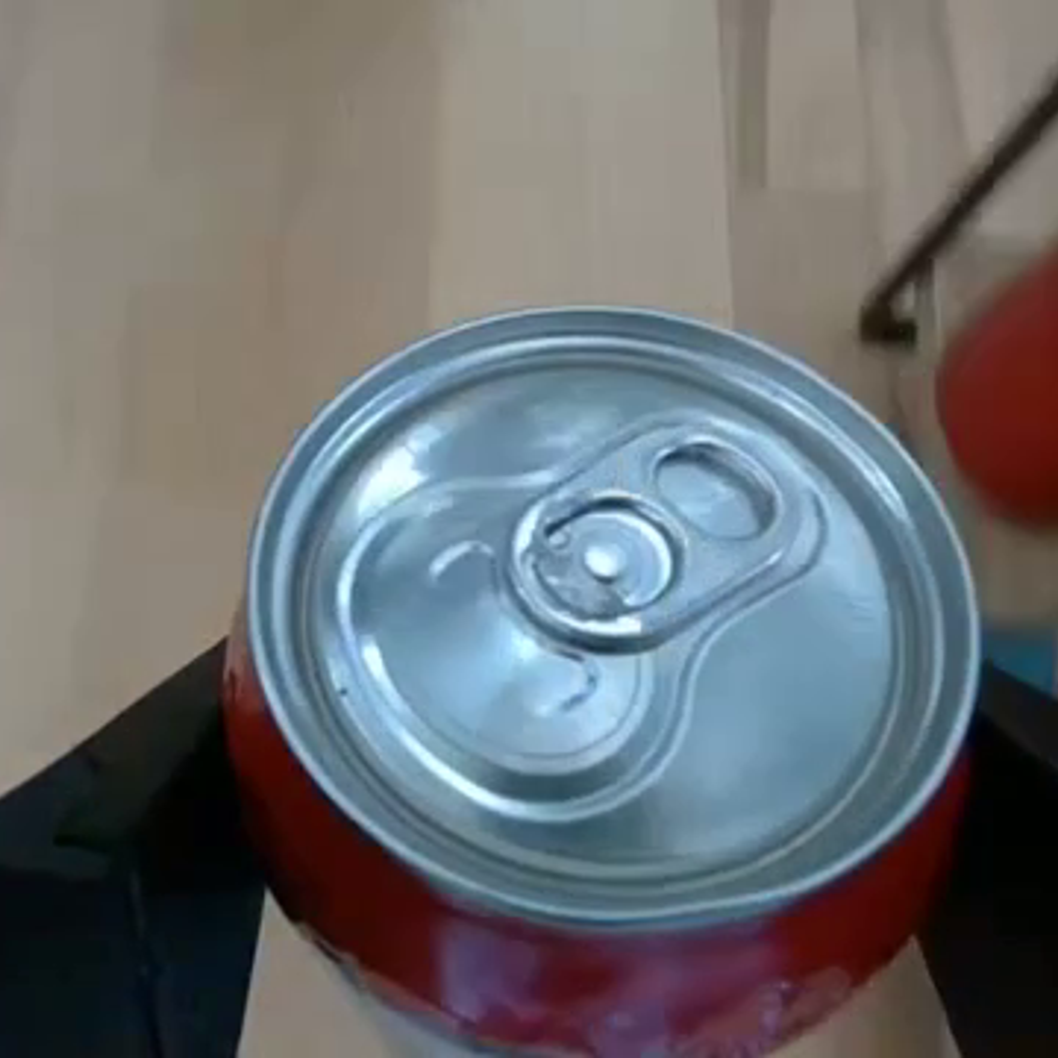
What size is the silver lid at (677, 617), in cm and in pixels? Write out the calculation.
Physical size ≈ 5.6 cm
Opposite edges: (251, 617), (974, 617)
Apparent size = 974 - 251 = 723 px
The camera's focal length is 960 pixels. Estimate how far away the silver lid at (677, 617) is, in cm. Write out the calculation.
Depth = focal length · physical size / apparent size = 960 · 5.6 / 723 = 7.4 cm
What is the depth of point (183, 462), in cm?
29.0
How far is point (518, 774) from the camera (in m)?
0.07
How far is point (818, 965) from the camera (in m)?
0.07
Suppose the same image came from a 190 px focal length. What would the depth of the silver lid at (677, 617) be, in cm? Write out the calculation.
Depth = focal length · physical size / apparent size = 190 · 5.6 / 723 = 1.5 cm
